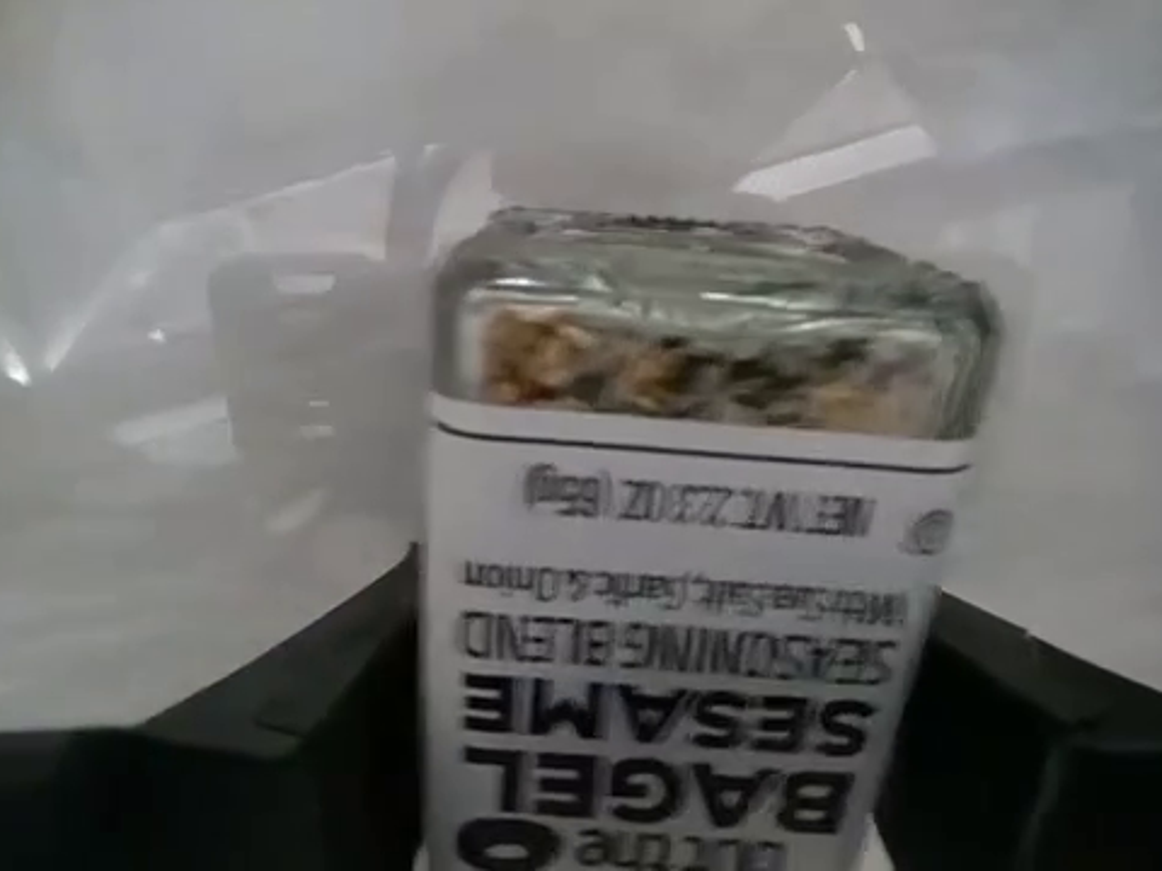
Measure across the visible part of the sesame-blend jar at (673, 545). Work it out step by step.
True size ≈ 4.5 cm
Opposite edges: (426, 537), (943, 554)
Apparent size = √((943 − 426)² + (554 − 537)²) = 517 px
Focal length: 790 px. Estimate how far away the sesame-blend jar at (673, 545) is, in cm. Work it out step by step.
Depth = focal length × true size ÷ apparent size = 790 × 4.5 ÷ 517 = 6.9 cm
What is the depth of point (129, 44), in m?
0.086
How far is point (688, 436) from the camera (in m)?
0.064
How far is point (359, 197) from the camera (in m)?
0.092
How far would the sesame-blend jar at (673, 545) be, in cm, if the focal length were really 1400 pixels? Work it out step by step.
Depth = focal length × true size ÷ apparent size = 1400 × 4.5 ÷ 517 = 12.2 cm
